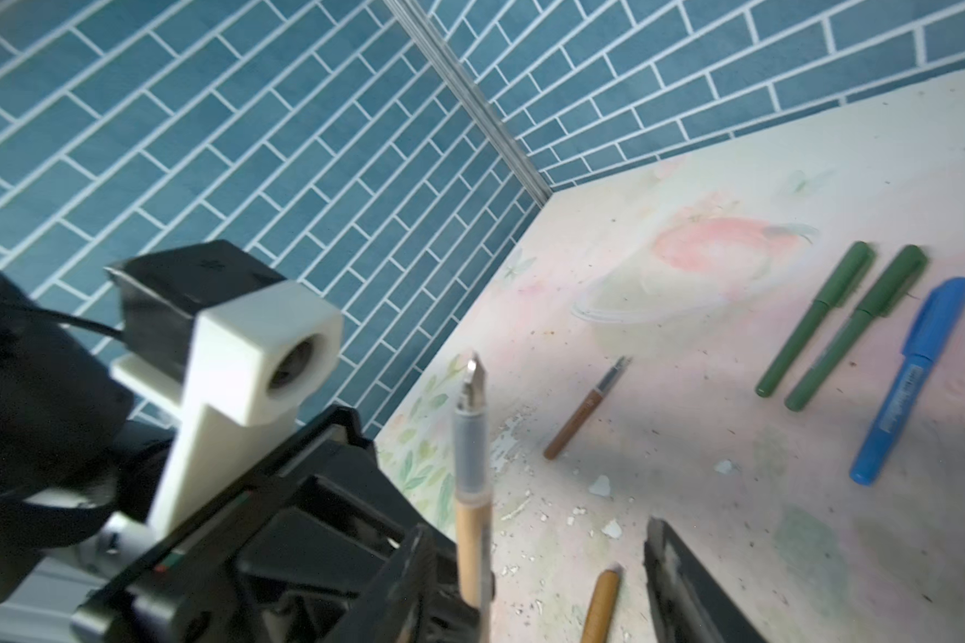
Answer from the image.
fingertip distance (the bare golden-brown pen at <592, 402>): 285 millimeters
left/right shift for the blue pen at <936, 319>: 248 millimeters right
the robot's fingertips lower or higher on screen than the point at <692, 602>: higher
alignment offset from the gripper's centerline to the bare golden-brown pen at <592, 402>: 62 millimeters right / 141 millimeters down
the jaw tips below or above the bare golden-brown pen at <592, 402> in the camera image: below
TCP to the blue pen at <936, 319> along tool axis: 140 millimeters
